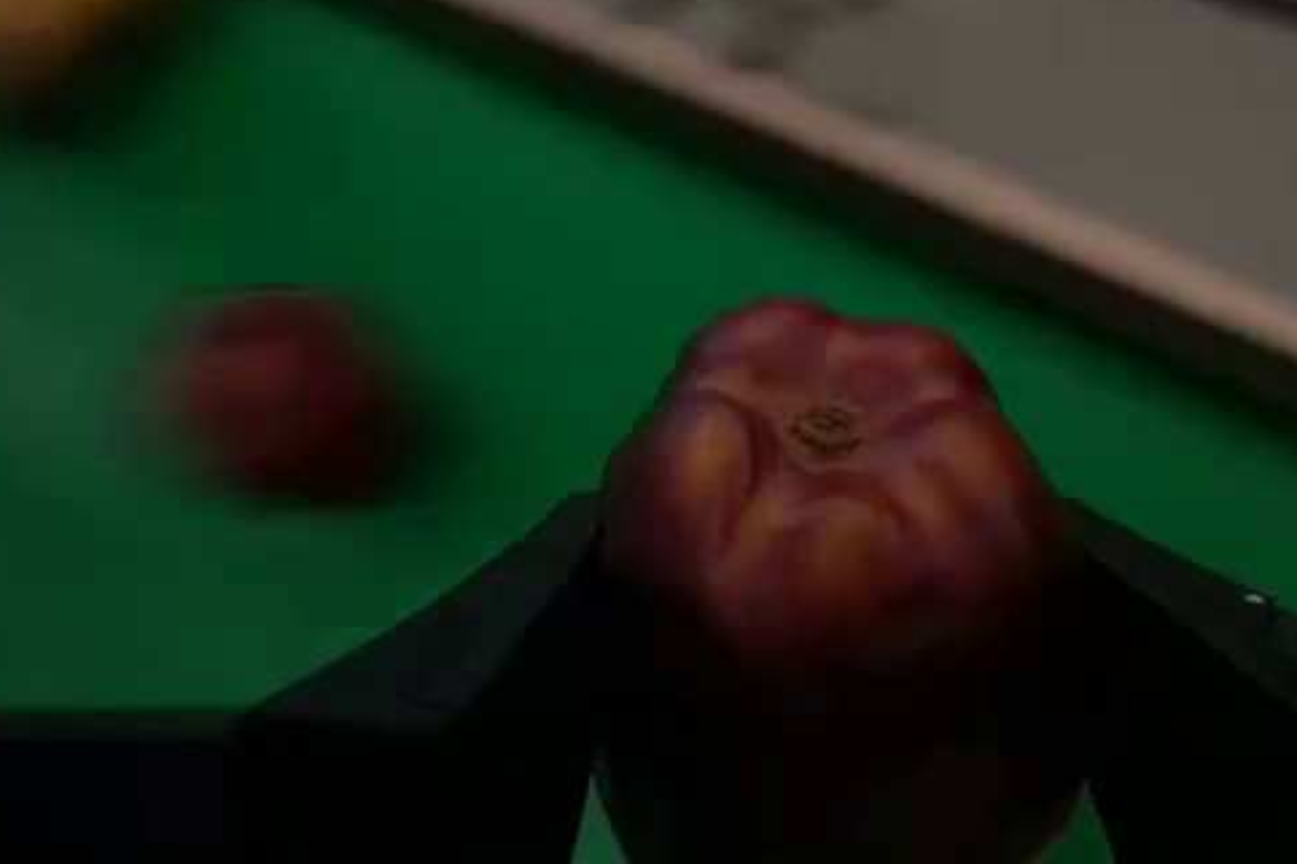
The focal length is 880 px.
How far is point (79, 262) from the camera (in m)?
0.376
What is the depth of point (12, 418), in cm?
35.0
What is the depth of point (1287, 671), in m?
0.065
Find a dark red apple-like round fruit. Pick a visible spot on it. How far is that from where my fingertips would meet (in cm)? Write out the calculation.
Where the fingertips would meet: pixel (832, 533), depth: about 10.9 cm
Dark red apple-like round fruit: pixel (283, 394), depth: about 24.0 cm
Forward = object depth - fingertip depth = 24.0 - 10.9 = 13.1 cm
Right of the fingertips: about -13.9 cm
Down from the fingertips: about -1.6 cm
Straight-line distance = sqrt(forward^2 + right^2 + down^2) = sqrt(13.1^2 + (-13.9)^2 + (-1.6)^2) = 19.2 cm
